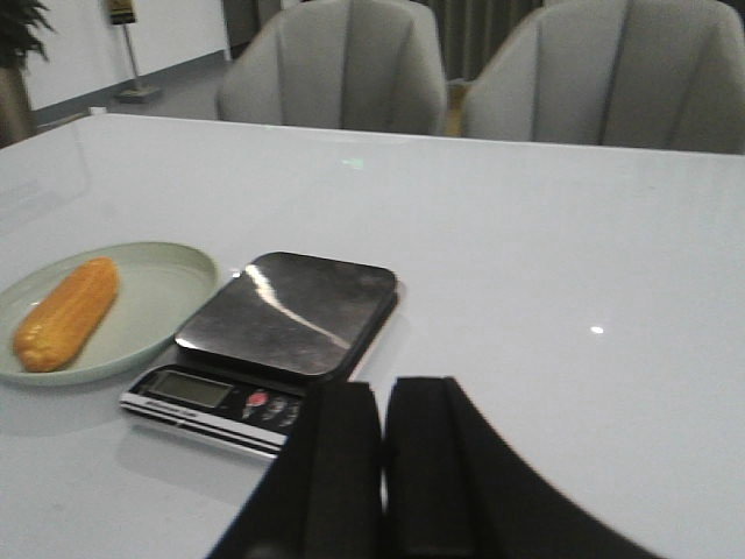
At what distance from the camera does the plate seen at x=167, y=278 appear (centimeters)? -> Its depth is about 54.9 cm.
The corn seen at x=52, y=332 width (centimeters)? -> About 4.6 cm across.
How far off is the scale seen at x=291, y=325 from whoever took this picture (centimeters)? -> I'd estimate 42.6 cm.
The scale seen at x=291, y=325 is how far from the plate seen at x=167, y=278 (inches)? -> 7.3 in
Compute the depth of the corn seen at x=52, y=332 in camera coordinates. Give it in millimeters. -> Roughly 434 mm from the viewpoint.
